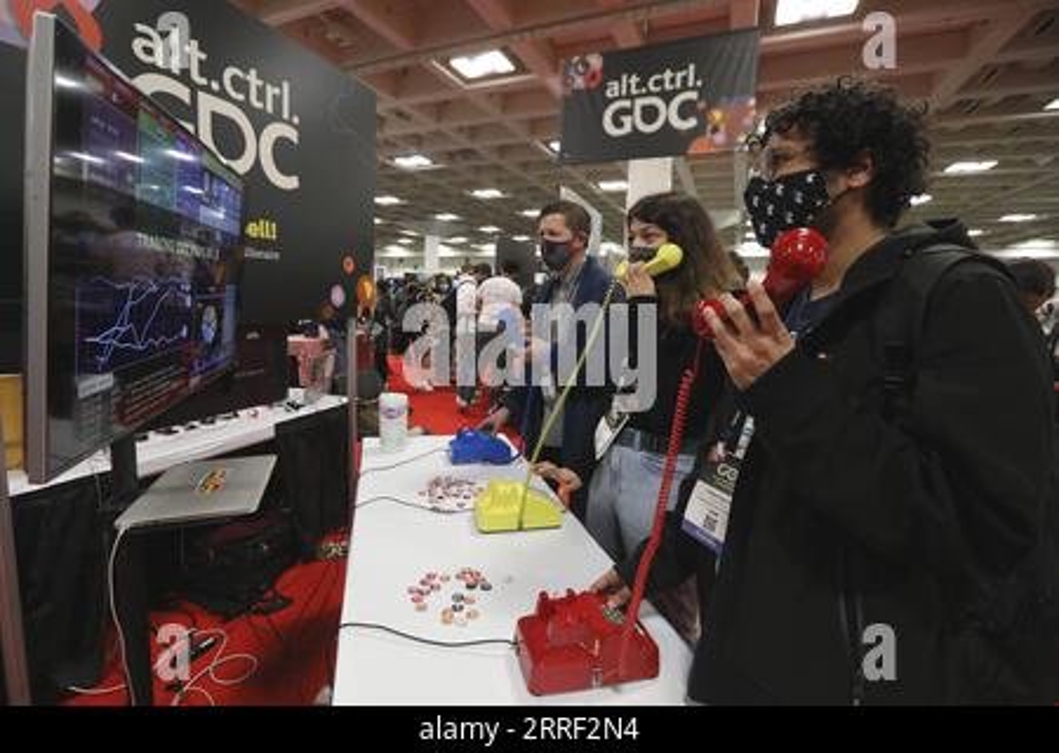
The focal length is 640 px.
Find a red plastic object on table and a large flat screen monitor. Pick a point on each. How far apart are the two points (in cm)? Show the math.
Red plastic object on table: at (582, 645), depth ≈ 89.0 cm
Large flat screen monitor: at (116, 255), depth ≈ 92.0 cm
Offset across the image ≈ 86.2 cm
Depth offset = 92.0 − 89.0 = 3.0 cm
Distance = √(offset across the image² + depth offset²) = √(86.2² + 3.0²) = 86.3 cm
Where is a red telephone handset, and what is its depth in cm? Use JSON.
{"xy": [780, 274], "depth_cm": 77.2}
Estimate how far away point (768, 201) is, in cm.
94.0
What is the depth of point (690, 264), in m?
1.568
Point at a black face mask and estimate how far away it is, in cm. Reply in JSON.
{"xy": [784, 203], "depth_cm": 91.6}
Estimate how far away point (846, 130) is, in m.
0.892
